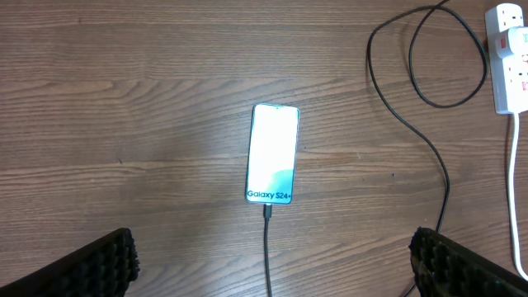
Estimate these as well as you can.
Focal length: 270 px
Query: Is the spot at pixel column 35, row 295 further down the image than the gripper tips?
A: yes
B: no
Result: A
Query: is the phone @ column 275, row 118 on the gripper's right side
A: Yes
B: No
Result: A
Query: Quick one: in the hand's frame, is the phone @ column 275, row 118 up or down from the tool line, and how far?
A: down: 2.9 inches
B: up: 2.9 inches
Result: A
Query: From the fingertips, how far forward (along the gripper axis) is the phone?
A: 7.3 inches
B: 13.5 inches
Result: B
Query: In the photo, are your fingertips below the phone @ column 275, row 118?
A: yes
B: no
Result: A
